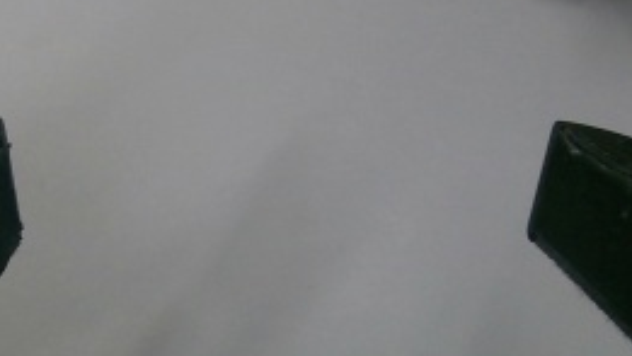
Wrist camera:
Question: When you look at this photo, can you tell me which of the two, pixel x=245, y=47 or pixel x=129, y=148, is positioned farther away from the camera that took it?
Answer: Pixel x=245, y=47.

Question: Work out how far pixel x=180, y=105 is from pixel x=165, y=52.
Answer: 2.8 centimeters.

Question: I want to know how far pixel x=180, y=105 is from the camera.
Answer: 20.1 centimeters.

Question: Let me check the distance from pixel x=129, y=148 to pixel x=127, y=248.
Answer: 3.9 centimeters.

Question: Work out how far pixel x=630, y=3 is from the camera's viewpoint.
Answer: 28.9 centimeters.

